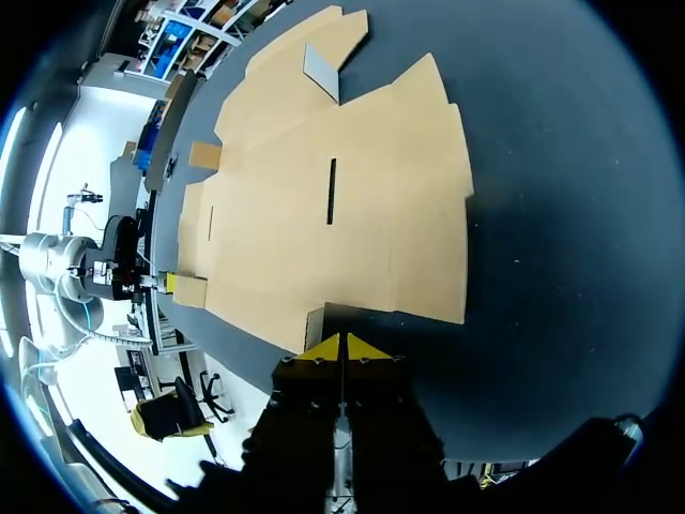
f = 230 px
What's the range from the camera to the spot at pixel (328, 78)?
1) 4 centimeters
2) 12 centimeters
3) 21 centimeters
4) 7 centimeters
2)
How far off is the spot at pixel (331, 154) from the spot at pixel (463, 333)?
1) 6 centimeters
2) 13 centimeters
2)
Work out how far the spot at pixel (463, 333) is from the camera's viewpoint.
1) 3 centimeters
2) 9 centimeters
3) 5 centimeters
2)
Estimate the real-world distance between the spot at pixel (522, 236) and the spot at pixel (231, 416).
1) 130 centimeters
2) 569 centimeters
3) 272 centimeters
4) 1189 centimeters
3)
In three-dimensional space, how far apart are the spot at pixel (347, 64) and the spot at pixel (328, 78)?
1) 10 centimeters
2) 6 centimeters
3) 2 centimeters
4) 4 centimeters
4)
